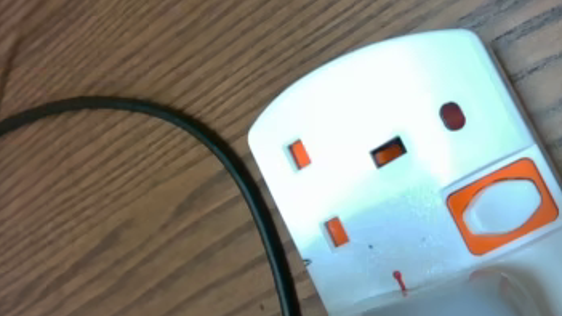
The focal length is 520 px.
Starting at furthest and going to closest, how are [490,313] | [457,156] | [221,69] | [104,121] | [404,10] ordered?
[104,121] > [221,69] > [404,10] > [457,156] > [490,313]

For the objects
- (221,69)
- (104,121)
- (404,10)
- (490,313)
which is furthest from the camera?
(104,121)

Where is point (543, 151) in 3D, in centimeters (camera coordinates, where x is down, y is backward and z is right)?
(-0.2, -11.4, 6.1)

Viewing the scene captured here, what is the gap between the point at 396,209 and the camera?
12.2cm

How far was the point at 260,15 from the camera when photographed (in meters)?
0.17

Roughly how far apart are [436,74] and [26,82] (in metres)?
0.18

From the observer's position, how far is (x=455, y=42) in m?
0.12

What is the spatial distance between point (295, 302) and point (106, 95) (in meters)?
0.11

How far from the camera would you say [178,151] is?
194 millimetres

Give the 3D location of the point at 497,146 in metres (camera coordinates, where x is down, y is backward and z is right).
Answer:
(-0.003, -0.113, 0.049)

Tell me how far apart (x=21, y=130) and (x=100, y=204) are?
0.177 feet

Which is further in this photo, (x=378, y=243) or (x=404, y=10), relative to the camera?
(x=404, y=10)

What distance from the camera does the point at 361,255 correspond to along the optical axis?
0.13 metres

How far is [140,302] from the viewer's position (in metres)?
0.21

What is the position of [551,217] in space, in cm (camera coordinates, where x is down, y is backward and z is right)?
(1.3, -10.8, 6.0)

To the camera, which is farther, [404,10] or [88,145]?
[88,145]

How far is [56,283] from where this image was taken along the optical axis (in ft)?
0.77

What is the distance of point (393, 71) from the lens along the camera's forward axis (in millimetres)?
122

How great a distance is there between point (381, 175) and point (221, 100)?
0.250ft

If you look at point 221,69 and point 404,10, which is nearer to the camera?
point 404,10

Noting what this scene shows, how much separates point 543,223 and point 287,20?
10.0 cm

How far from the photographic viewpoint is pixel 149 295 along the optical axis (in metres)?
0.20

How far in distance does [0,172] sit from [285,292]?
0.502ft
